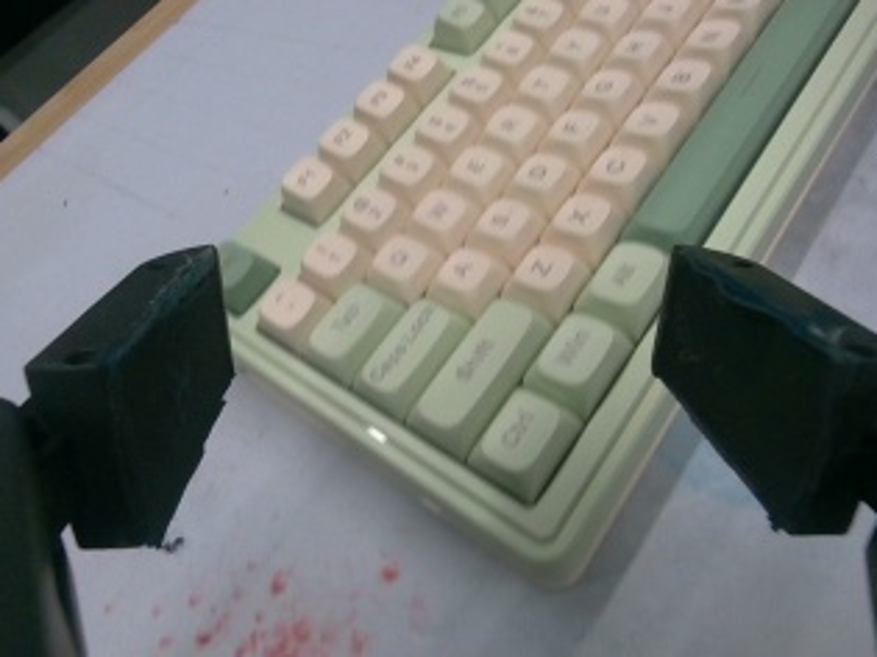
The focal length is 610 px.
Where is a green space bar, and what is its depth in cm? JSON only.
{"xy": [691, 190], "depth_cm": 15.4}
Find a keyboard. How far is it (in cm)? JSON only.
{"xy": [594, 126], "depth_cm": 17.4}
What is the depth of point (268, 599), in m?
0.162
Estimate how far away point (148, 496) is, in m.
0.077
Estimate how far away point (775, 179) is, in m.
0.156
